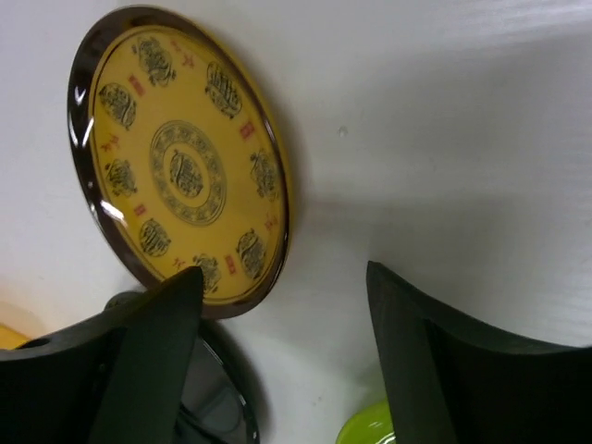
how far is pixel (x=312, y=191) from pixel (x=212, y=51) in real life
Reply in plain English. The actual distance between pixel (x=212, y=51) and pixel (x=312, y=191) is close to 6.7 cm.
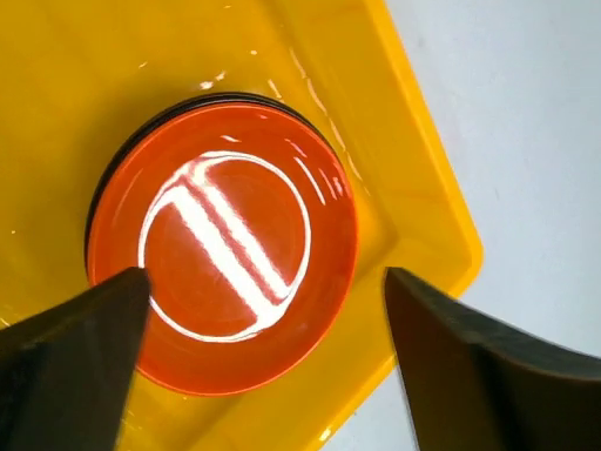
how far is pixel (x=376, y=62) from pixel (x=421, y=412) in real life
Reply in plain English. The actual distance between pixel (x=421, y=412) and pixel (x=376, y=62) is close to 17.6 cm.
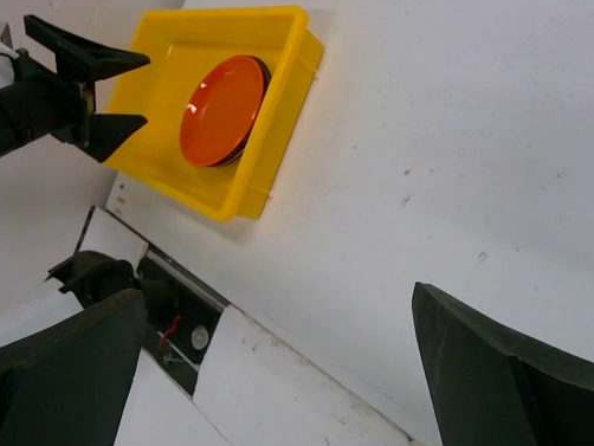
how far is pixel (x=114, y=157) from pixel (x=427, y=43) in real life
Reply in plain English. The actual distance between pixel (x=427, y=43) and pixel (x=114, y=157) is close to 48.6 cm.
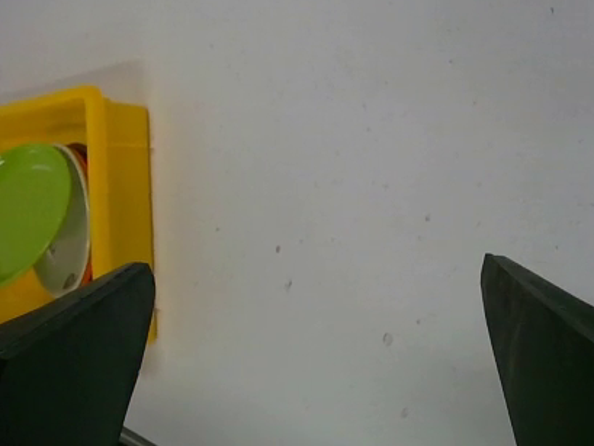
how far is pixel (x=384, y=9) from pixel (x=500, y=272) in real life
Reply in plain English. The actual distance between pixel (x=500, y=272) and pixel (x=384, y=9) is close to 24.9 cm.
